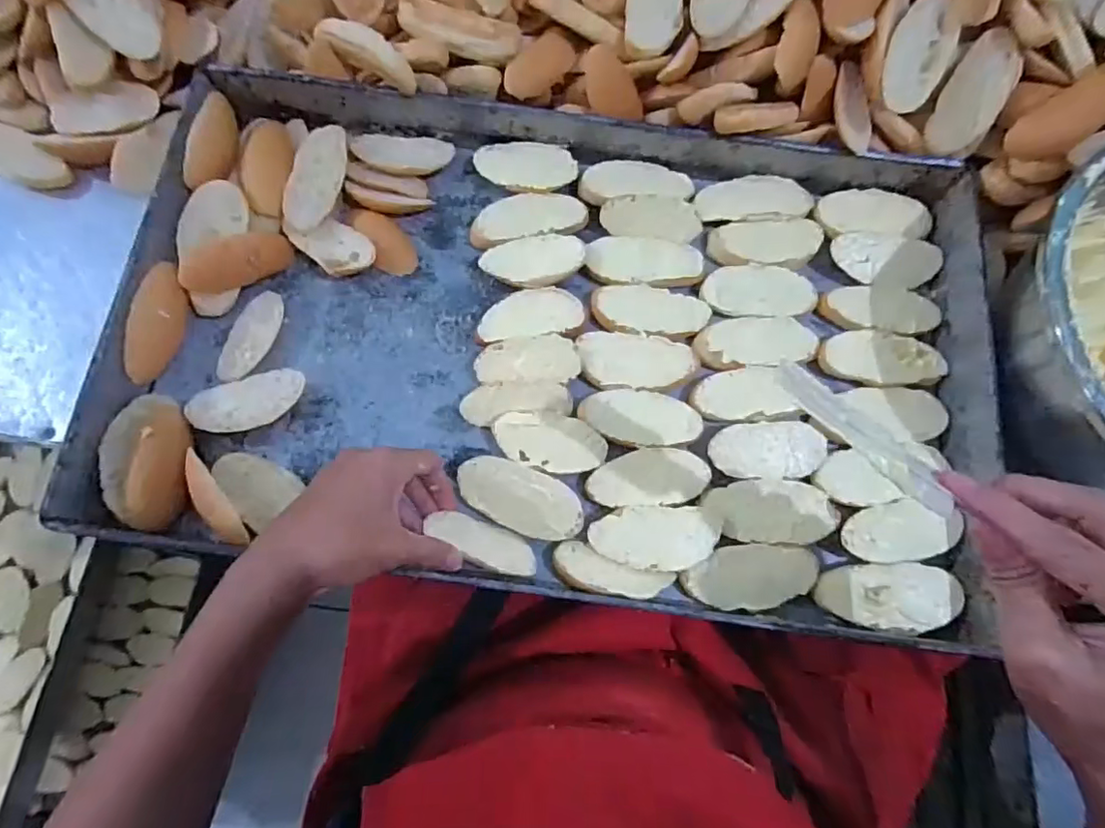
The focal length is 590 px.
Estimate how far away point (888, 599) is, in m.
0.391
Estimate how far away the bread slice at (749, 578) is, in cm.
40.4
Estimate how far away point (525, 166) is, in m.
0.475
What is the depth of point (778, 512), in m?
0.411
